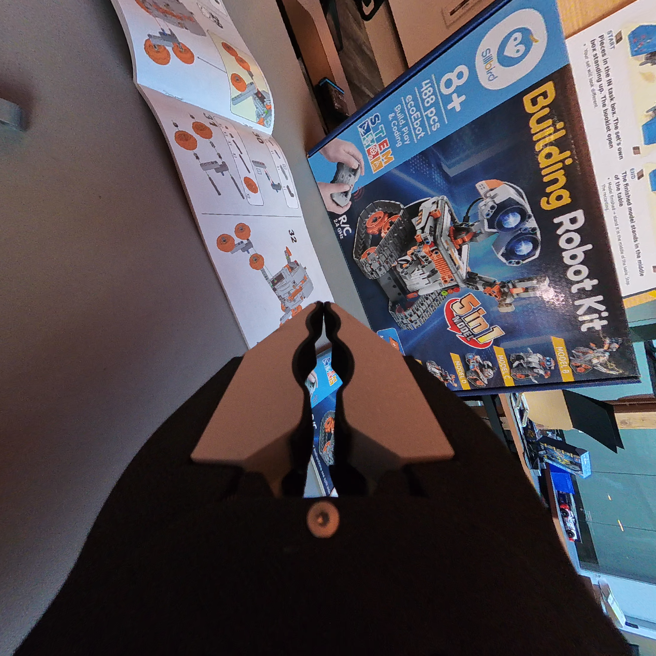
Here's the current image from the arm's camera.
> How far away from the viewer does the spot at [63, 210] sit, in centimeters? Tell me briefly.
It's roughly 12.8 centimetres from the lens.
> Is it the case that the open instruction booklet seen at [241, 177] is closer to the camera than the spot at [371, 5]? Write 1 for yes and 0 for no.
1
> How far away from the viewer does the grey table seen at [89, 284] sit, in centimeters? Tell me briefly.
About 13.0 centimetres.
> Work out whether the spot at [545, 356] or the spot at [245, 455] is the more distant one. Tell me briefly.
The spot at [545, 356], it's more distant.
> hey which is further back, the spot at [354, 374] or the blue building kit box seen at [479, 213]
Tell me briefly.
Probably the blue building kit box seen at [479, 213].
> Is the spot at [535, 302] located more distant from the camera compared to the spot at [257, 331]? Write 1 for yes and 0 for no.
1
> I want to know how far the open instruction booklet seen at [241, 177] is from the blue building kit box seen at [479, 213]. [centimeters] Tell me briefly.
That's roughly 20.9 centimetres.
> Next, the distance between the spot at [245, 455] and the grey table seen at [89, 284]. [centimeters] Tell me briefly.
Best guess: 12.4 centimetres.
